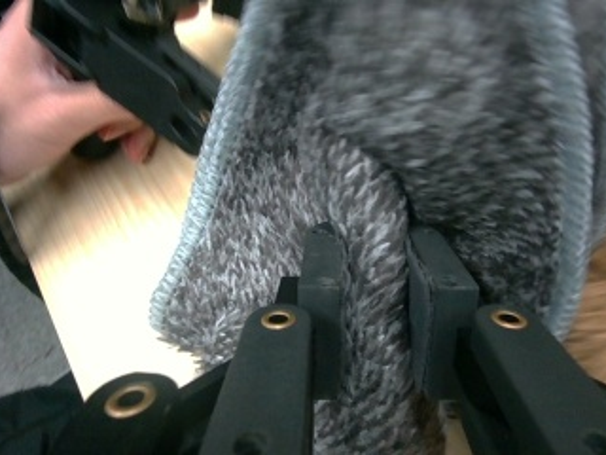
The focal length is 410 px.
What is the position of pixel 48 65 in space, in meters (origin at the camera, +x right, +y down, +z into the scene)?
(-0.114, -0.073, 0.193)

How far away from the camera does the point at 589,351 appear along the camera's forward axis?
0.134 meters

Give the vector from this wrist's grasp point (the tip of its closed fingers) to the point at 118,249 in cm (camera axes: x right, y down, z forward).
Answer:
(-11.3, 0.5, 11.1)

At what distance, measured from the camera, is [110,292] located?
0.212 m

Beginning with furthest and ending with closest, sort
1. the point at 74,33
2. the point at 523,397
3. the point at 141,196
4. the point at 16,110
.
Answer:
1. the point at 141,196
2. the point at 16,110
3. the point at 74,33
4. the point at 523,397

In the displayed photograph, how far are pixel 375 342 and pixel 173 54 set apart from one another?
0.501ft

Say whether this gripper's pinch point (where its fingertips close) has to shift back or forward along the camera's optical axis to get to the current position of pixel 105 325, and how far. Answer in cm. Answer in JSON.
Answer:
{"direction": "forward", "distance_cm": 9.3}

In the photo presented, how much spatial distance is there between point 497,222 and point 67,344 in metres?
0.202

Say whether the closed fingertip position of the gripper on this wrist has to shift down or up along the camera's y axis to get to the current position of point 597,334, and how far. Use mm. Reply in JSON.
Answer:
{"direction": "down", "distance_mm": 31}

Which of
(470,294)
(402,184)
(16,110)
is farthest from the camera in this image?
(16,110)

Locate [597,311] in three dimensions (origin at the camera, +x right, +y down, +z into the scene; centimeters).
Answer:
(10.5, 3.0, 13.8)

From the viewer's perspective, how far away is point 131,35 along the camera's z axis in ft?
0.569

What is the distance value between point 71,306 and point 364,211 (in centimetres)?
18.5

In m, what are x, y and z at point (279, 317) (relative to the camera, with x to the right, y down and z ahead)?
(-0.004, 0.015, 0.070)

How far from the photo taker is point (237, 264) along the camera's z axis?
10.1 centimetres

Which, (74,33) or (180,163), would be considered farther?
(180,163)

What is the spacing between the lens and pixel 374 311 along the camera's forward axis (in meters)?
0.085

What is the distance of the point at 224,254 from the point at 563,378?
0.075 meters

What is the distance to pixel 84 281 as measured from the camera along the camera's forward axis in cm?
21.9

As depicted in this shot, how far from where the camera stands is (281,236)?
0.099m

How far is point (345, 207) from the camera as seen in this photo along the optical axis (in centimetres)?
9.2

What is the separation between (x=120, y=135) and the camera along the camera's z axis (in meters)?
0.237

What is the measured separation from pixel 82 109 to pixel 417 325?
182mm

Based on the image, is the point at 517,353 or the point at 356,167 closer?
the point at 517,353

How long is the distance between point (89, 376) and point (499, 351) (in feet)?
0.626

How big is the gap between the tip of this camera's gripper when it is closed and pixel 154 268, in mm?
137
